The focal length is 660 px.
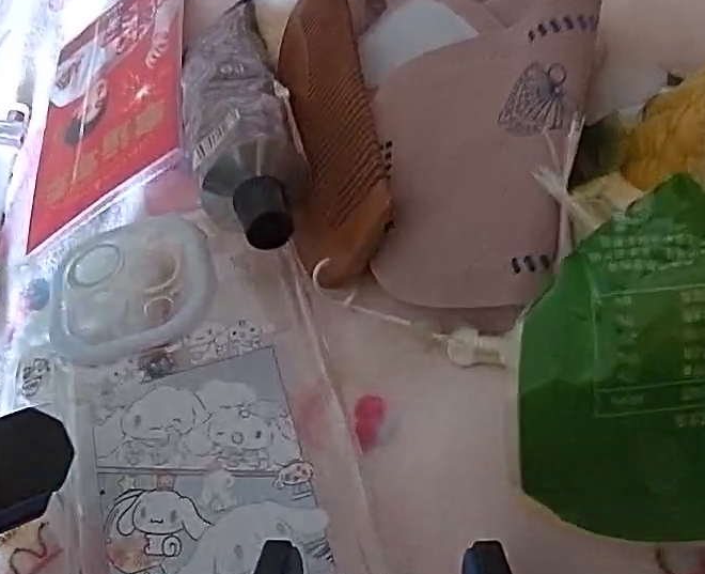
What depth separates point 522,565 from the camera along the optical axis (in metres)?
0.122

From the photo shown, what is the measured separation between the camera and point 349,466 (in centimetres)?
14.9

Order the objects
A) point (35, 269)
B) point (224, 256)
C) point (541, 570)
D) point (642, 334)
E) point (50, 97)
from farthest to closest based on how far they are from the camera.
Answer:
point (50, 97) > point (35, 269) > point (224, 256) > point (541, 570) > point (642, 334)

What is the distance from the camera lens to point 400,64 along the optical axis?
0.567 feet

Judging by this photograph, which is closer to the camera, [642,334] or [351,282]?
[642,334]

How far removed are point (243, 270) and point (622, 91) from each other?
0.113 meters

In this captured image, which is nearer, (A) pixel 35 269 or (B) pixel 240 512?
(B) pixel 240 512

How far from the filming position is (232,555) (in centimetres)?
13.6

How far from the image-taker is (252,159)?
0.576ft

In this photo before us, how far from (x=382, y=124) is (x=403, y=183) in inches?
0.76

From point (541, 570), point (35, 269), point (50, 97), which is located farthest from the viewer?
point (50, 97)

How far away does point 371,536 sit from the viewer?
0.139m

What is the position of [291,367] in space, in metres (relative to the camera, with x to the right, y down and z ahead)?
(-0.016, 0.020, 0.165)

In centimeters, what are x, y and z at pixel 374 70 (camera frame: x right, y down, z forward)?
(0.6, -6.2, 18.0)

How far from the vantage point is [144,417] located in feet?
0.521

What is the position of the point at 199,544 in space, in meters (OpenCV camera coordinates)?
(-0.035, 0.057, 0.138)

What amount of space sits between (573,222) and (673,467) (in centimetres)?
5.9

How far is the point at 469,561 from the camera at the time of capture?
0.108 meters

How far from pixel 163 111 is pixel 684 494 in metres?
0.215

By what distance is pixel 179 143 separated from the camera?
0.224 meters

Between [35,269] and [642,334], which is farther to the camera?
[35,269]

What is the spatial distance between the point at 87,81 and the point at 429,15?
0.182m
